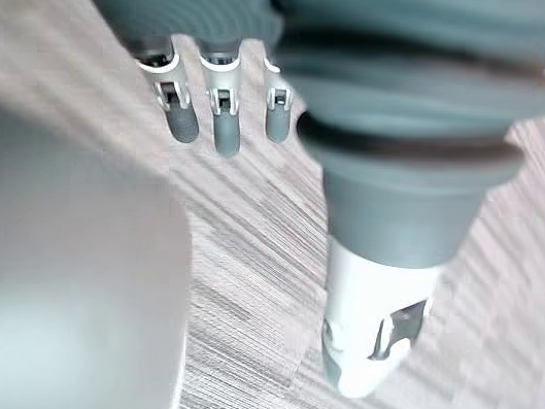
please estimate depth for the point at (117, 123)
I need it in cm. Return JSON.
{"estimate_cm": 50.5}
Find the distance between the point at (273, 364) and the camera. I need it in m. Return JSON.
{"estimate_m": 0.613}
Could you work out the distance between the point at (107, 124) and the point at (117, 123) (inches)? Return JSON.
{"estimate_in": 0.6}
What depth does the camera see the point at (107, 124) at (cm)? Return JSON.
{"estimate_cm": 49.7}
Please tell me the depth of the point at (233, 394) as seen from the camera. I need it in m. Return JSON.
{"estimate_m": 0.566}
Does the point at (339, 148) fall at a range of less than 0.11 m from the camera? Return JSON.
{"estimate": true}
